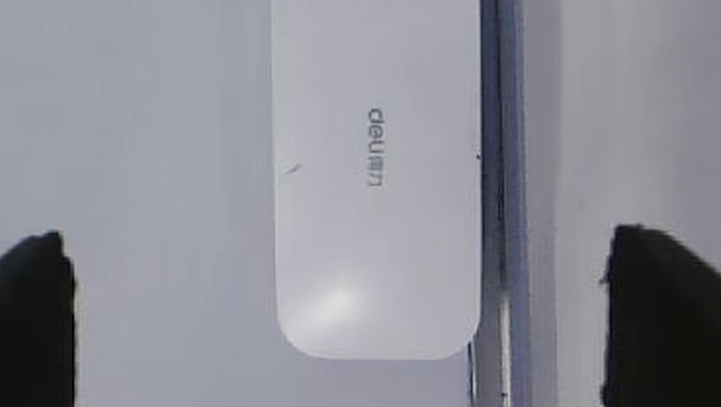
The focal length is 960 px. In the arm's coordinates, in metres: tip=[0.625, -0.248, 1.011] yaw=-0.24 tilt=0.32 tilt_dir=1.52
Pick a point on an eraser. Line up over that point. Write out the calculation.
Eraser: at (376, 139)
Spot straight below the gripper: (358, 123)
Offset right in the picture ≈ 0.005 m
Offset up in the picture ≈ -0.005 m
Picture right, in the arm's axes = (cos(yaw), sin(yaw)) = (cos(-0.24), sin(-0.24)) = (0.971, -0.238)
Picture up, in the arm's axes = (-sin(yaw), cos(yaw)) = (0.238, 0.971)
Move = offset right · picture right + offset up · picture up = 0.005 · (0.971, -0.238) + (-0.005) · (0.238, 0.971) = (0.004, -0.006) m
New position = tip + move = (0.625, -0.248) + (0.004, -0.006) = (0.629, -0.254) m
Distance to move = √(0.004² + (-0.006)²) = 0.007 m
Lined up already (within 0.02 m)? 0.007 < 0.02, so yes
